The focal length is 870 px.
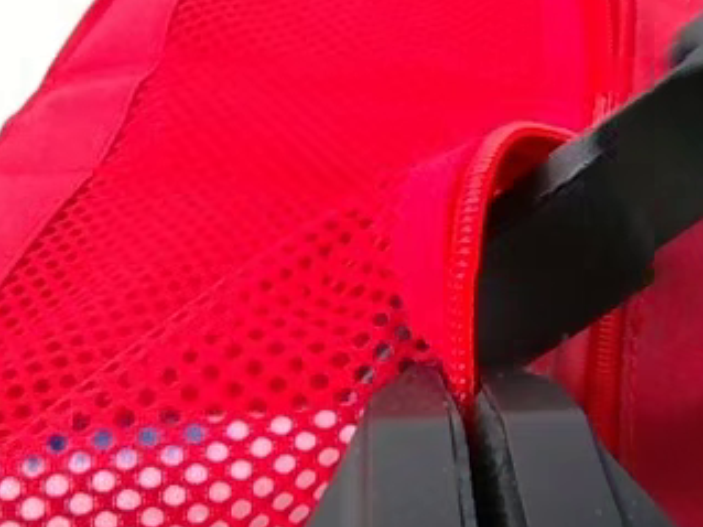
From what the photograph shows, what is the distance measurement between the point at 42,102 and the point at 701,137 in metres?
0.161

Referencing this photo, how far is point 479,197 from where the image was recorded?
107 mm

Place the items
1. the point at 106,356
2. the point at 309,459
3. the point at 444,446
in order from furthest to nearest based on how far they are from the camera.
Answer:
the point at 106,356 → the point at 309,459 → the point at 444,446

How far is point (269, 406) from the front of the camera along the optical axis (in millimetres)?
117

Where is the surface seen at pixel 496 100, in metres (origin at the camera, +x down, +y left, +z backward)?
(-0.038, -0.034, -0.202)

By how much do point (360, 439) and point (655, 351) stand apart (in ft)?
0.326

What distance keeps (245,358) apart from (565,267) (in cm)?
4.8

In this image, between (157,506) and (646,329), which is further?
(646,329)

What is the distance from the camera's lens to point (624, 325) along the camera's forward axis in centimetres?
15.9

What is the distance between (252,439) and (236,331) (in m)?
0.022

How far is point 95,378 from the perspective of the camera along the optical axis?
0.131m

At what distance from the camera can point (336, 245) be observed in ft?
0.470

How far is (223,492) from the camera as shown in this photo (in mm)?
109

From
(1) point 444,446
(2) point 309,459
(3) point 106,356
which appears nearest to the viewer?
(1) point 444,446

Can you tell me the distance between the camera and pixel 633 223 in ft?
0.404

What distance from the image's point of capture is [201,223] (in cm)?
16.6

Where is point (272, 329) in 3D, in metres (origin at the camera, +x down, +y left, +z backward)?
(0.010, 0.012, -0.129)

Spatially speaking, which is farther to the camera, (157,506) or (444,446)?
(157,506)

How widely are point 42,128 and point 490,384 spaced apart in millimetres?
157

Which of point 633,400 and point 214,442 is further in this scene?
point 633,400

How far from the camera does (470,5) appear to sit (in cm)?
23.8

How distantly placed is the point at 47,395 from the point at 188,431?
2.9 centimetres

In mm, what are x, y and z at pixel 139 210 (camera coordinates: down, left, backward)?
(-10, 42, -172)
